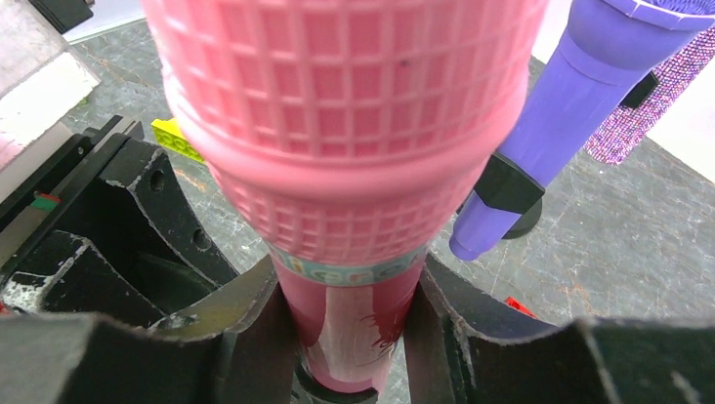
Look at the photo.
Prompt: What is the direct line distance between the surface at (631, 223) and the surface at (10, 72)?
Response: about 23.0 in

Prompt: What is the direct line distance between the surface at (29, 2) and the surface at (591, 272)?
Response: about 20.0 in

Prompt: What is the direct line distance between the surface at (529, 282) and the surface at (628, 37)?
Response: about 13.4 in

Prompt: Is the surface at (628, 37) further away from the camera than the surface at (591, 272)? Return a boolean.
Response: false

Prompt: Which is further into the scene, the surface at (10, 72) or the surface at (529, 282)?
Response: the surface at (529, 282)

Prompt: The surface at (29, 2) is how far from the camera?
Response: about 3.3 in

